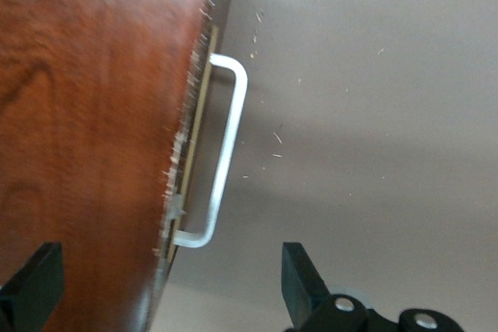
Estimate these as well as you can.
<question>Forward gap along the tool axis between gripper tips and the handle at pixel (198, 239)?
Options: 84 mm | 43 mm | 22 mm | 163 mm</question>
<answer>163 mm</answer>
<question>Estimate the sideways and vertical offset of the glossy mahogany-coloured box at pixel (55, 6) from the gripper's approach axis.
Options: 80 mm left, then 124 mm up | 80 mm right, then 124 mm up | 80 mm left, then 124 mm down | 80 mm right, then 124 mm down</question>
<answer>80 mm left, then 124 mm up</answer>
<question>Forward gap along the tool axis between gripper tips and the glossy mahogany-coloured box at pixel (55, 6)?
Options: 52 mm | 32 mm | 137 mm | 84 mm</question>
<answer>84 mm</answer>
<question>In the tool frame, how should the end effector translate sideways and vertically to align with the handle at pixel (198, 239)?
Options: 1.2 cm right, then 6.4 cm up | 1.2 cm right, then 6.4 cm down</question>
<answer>1.2 cm right, then 6.4 cm down</answer>
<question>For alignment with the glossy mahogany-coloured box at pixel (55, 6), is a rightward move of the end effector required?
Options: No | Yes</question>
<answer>No</answer>
